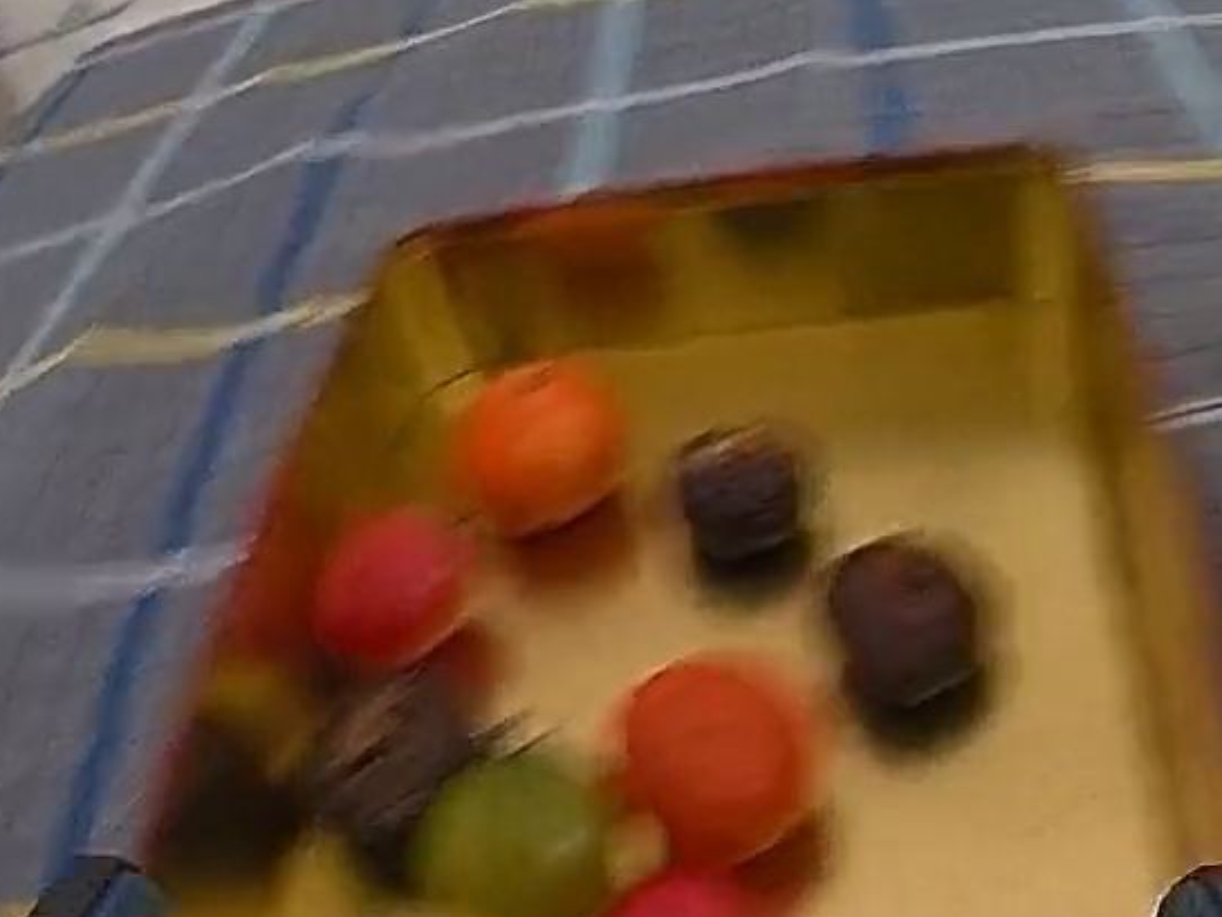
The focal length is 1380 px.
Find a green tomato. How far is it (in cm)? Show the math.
Position in the image: (516, 832)
Opposite edges: (437, 794), (609, 896)
Size in the image = √((609 - 437)² + (896 - 794)²) = 200 px
Physical size ≈ 3.4 cm
Depth = focal length × physical size / size in the image = 1380 × 3.4 / 200 = 23.5 cm
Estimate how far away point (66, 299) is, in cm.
48.5
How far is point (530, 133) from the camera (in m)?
0.489
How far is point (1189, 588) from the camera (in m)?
0.220
